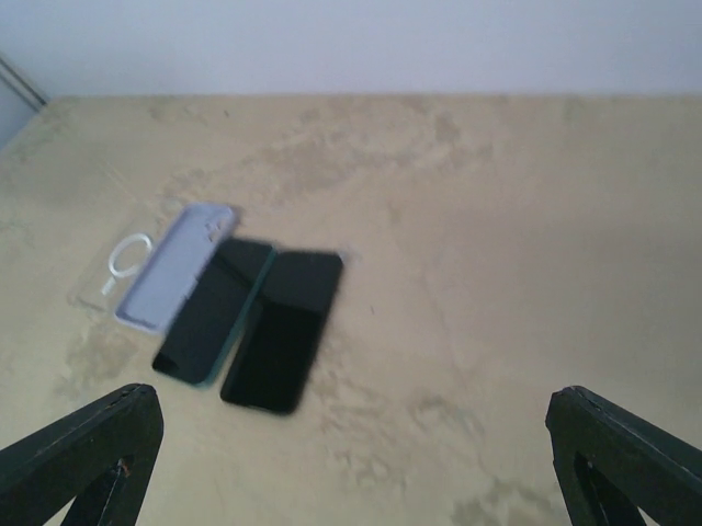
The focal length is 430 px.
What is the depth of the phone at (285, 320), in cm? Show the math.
Actual size ≈ 14.1 cm
Opposite edges: (256, 407), (309, 253)
Size in pixels = √((309 - 256)² + (407 - 253)²) = 163 px
Depth = focal length · actual size / size in pixels = 430 · 14.1 / 163 = 37.2 cm
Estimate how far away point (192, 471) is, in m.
0.324
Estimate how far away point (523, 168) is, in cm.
39.2
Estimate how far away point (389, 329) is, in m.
0.342
